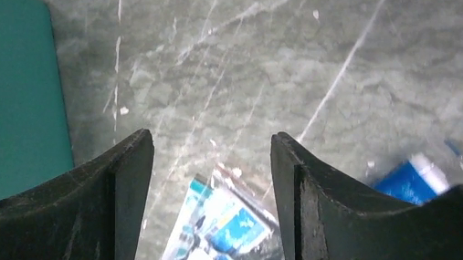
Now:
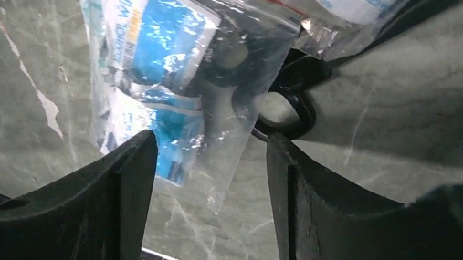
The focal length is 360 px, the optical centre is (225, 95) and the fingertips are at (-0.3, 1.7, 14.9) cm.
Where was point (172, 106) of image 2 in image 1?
out of view
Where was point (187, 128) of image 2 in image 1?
out of view
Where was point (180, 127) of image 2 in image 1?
out of view
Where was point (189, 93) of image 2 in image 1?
out of view
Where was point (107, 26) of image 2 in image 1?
[206, 214]
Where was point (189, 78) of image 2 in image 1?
[242, 254]
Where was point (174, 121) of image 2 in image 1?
out of view
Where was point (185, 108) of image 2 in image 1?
out of view
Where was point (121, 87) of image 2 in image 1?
[205, 249]
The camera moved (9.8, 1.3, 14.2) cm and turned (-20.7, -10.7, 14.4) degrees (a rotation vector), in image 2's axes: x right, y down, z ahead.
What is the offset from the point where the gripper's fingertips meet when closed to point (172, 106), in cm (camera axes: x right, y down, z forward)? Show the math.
Match in image 1: out of view, so can't triangulate
Depth by eye ≈ 15.1 cm
Right of the camera = (x − centre x) × depth ÷ focal length = (172 − 225) × 15.1 ÷ 360 = -2.2 cm
Down from the camera = (y − centre y) × depth ÷ focal length = (106 − 95) × 15.1 ÷ 360 = 0.5 cm
Offset = (right, down, depth) − fingertips = (-2.2, 0.5, 15.1) − (-0.3, 1.7, 14.9) = (-1.9, -1.2, 0.2) cm
Between the fingers? maybe
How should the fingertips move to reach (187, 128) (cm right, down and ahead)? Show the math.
Match in image 1: out of view, so can't triangulate
Depth by eye ≈ 15.8 cm
Right of the camera = (x − centre x) × depth ÷ focal length = (187 − 225) × 15.8 ÷ 360 = -1.7 cm
Down from the camera = (y − centre y) × depth ÷ focal length = (128 − 95) × 15.8 ÷ 360 = 1.4 cm
Offset = (right, down, depth) − fingertips = (-1.7, 1.4, 15.8) − (-0.3, 1.7, 14.9) = (-1.4, -0.3, 0.9) cm
Between the fingers? maybe
